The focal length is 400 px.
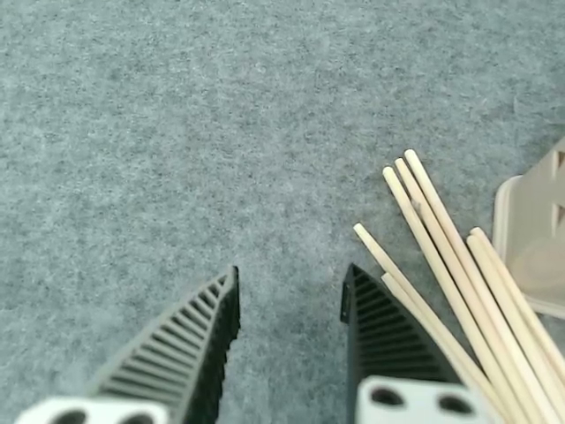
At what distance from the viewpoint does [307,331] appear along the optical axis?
0.184m

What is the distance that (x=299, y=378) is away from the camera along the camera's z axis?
0.577 ft

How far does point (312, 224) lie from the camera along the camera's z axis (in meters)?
0.205

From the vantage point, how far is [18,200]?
0.208 metres

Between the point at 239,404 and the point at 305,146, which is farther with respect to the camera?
the point at 305,146

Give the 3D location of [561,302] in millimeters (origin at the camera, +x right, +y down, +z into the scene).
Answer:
(121, 38, 172)

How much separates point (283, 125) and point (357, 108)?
45 mm

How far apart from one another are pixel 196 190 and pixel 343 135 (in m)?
0.089

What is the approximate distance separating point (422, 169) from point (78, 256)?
18.0 cm

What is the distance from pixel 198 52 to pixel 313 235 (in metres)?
0.139

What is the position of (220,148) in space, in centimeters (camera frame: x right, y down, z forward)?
(-3.4, -3.7, 22.3)

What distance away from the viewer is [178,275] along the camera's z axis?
19.3cm

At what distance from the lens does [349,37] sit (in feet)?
0.850

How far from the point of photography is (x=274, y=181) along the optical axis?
21.5 cm

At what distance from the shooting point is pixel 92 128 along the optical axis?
0.230 meters

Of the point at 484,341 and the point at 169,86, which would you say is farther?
the point at 169,86

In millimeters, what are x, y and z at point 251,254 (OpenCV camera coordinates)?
(-15, 20, 197)

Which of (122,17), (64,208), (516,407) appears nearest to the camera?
(516,407)

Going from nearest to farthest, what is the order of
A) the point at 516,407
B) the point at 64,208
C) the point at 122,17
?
the point at 516,407, the point at 64,208, the point at 122,17

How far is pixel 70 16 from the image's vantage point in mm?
261

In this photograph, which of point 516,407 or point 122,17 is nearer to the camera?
point 516,407

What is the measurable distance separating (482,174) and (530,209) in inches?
1.59

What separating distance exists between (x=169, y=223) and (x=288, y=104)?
0.326 feet
